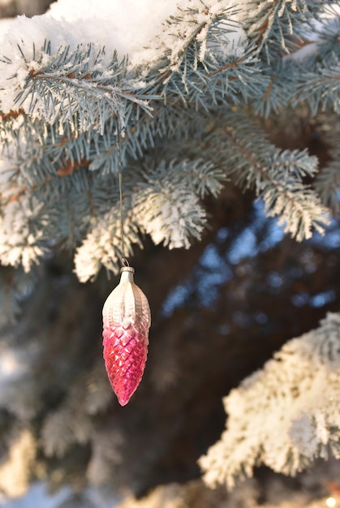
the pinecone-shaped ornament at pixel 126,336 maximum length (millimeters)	87
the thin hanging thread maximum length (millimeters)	97
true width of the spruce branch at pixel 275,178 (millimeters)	48
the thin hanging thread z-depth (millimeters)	442
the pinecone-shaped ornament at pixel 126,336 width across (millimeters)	28
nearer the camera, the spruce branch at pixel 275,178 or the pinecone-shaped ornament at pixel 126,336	pinecone-shaped ornament
